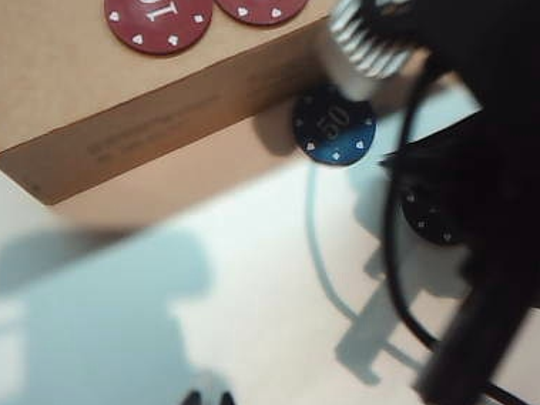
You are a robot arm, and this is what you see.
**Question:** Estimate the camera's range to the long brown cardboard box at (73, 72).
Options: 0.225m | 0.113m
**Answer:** 0.225m

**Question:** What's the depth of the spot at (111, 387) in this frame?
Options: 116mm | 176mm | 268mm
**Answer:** 268mm

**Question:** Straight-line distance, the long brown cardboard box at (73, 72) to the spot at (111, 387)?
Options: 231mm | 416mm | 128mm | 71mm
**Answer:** 128mm

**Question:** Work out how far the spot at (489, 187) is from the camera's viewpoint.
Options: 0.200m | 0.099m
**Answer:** 0.200m

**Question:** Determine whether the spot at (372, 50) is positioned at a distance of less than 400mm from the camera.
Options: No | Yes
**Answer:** Yes

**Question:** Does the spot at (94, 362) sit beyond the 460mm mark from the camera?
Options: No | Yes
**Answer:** No

